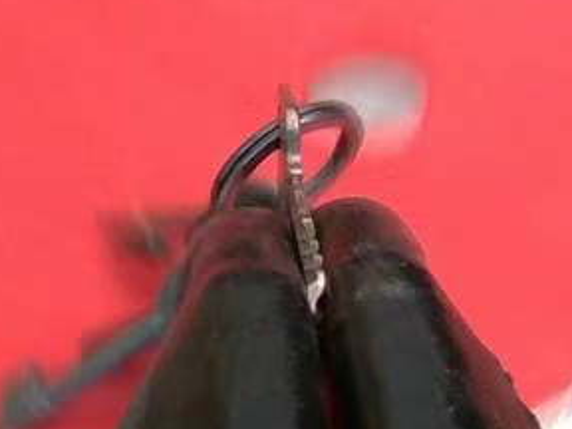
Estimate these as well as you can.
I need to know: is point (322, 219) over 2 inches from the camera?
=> yes
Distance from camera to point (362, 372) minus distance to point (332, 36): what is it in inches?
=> approx. -6 inches
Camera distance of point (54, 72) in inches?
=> approx. 9 inches
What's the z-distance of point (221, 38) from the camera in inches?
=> approx. 9 inches
